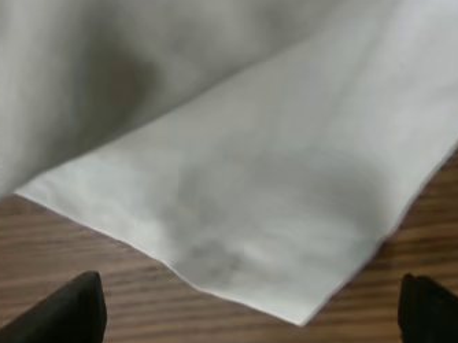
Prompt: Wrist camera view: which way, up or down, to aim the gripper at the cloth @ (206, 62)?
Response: Up

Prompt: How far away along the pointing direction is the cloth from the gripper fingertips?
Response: Roughly 0.5 in

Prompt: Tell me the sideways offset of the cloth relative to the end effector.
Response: Left: 0.4 in

